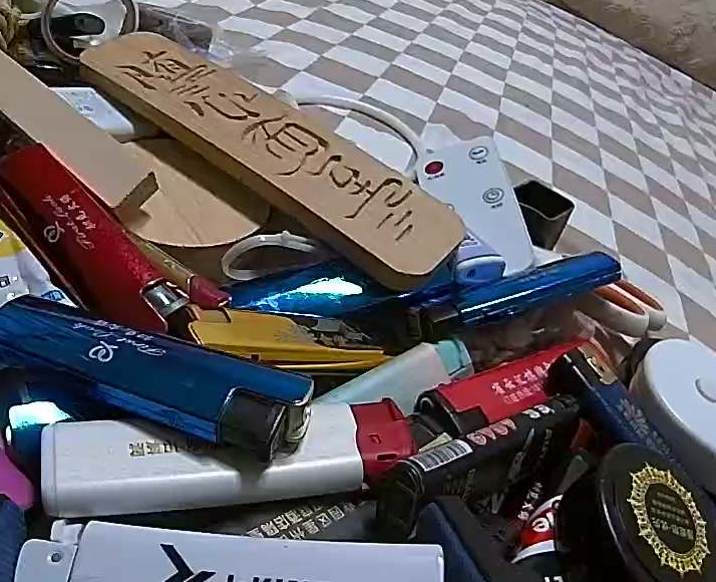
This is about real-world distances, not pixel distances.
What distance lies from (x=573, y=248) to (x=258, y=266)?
16.6 cm

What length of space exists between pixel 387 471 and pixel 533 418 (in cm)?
5.0

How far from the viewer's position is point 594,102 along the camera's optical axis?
0.50 meters

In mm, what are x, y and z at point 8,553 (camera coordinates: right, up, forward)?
(-59, -46, 88)

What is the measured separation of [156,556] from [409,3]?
0.57 meters

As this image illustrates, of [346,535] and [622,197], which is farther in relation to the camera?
[622,197]

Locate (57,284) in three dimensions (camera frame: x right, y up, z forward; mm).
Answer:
(-80, 3, 153)

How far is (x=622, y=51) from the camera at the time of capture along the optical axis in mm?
749

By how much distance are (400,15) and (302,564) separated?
509 millimetres

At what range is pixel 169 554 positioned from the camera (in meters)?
0.10

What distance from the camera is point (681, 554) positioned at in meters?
0.12

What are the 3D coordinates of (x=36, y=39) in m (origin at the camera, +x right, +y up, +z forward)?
(-0.143, 0.122, 0.245)

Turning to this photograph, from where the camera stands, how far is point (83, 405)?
123 millimetres

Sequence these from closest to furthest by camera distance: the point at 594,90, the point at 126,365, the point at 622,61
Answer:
the point at 126,365 < the point at 594,90 < the point at 622,61

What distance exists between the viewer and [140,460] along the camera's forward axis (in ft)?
0.37

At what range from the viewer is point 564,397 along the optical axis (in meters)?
0.17

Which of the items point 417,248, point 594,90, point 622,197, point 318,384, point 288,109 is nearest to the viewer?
point 318,384

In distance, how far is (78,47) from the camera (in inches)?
9.46

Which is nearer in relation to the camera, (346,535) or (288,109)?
(346,535)

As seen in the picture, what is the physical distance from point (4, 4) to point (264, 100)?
13.9cm

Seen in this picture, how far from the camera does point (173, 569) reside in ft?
0.31

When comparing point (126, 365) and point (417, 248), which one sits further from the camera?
point (417, 248)

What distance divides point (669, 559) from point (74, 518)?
130 mm
